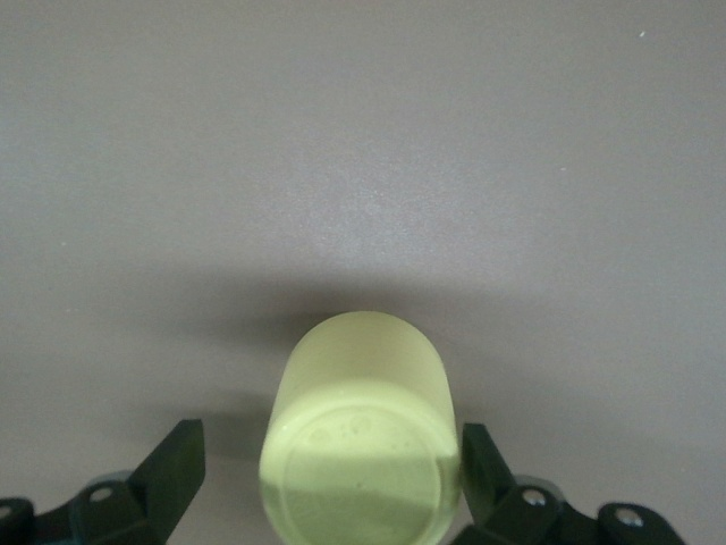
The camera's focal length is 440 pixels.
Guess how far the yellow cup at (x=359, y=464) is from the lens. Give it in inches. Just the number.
4.7
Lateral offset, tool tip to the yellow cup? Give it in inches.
0.3 right
